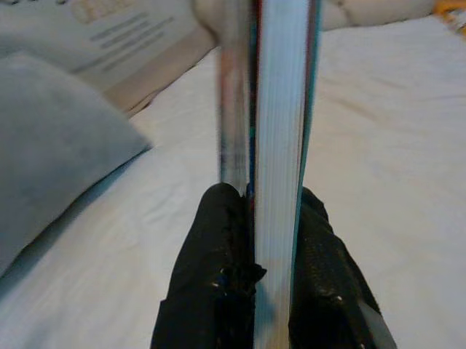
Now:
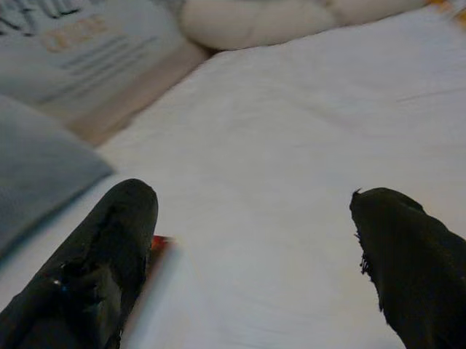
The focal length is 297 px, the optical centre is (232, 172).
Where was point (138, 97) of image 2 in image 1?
[157, 76]
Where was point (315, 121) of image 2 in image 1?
[346, 113]
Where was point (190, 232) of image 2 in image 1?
hidden
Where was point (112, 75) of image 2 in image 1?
[134, 52]
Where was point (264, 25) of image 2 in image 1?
hidden
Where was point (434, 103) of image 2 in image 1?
[453, 104]
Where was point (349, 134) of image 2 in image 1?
[381, 126]
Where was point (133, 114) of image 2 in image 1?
[153, 93]
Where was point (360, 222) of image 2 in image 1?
on the gripper
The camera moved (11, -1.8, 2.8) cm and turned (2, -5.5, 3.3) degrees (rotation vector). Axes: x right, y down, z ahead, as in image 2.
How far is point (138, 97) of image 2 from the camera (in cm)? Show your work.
Same point in image 1: (157, 76)
Lens distortion: small
With the camera's turn undone = (157, 76) rotated by (-2, 5.5, -3.3) degrees = (182, 93)
Disparity in x = 182 - 138 = 44 px
Pixels from centre = 182 - 232 = -50 px
Depth = (focal length × move right - pixels from centre × move ahead) / disparity = (297 × 11 - (-50) × 2.8) / 44 = (3267 - (-140)) / 44 = 3407 / 44 = 77.4 cm
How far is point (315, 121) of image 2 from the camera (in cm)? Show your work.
Same point in image 1: (346, 113)
Lens distortion: small
With the camera's turn undone = (346, 113) rotated by (-2, 5.5, -3.3) degrees = (376, 114)
Disparity in x = 376 - 315 = 61 px
Pixels from centre = 376 - 232 = 144 px
Depth = (focal length × move right - pixels from centre × move ahead) / disparity = (297 × 11 - 144 × 2.8) / 61 = (3267 - 403.2) / 61 = 2863.8 / 61 = 46.9 cm
